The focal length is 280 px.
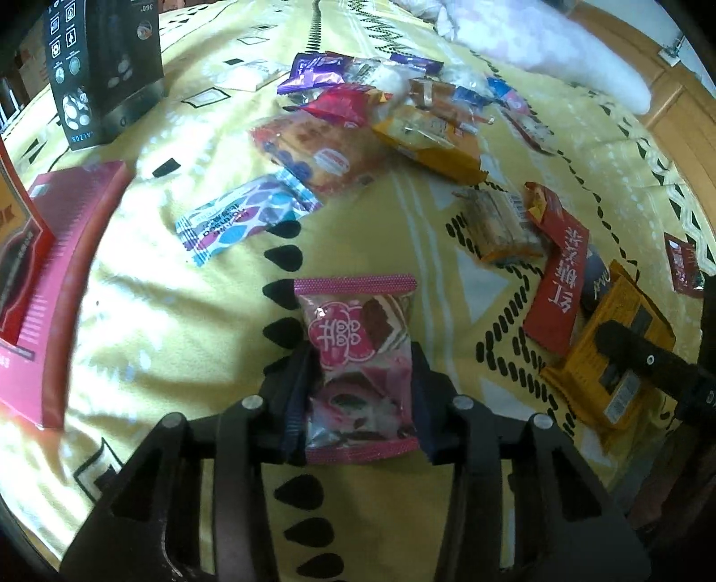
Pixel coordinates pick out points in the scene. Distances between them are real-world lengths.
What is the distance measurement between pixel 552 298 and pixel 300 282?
0.14 m

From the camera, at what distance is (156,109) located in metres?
0.16

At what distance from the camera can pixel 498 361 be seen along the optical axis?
0.384 feet

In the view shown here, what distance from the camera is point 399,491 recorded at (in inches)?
3.36

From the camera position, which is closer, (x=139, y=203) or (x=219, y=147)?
(x=139, y=203)

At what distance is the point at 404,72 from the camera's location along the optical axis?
0.19 meters

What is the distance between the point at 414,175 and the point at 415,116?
0.05 meters

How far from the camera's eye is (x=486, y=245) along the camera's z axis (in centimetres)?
13.9

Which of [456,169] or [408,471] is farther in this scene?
[456,169]

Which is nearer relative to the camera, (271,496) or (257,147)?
(271,496)

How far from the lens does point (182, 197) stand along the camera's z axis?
0.424 ft

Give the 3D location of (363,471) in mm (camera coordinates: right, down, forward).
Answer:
(4, 72, 89)

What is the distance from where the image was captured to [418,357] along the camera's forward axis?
0.10 metres

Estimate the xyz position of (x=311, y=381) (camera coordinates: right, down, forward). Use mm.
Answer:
(-16, 36, 98)

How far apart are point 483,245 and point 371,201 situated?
0.07 m

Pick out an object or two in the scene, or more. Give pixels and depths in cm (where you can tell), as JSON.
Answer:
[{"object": "clear-wrapped cake", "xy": [497, 223]}, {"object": "white pillow", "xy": [537, 40]}, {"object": "black box", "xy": [103, 67]}, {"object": "pink snack packet", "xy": [358, 340], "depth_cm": 10.5}, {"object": "orange packet", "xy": [581, 371], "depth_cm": 10.9}, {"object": "pink box", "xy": [58, 268]}]

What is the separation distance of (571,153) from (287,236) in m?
0.39

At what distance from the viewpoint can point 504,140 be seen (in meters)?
0.22
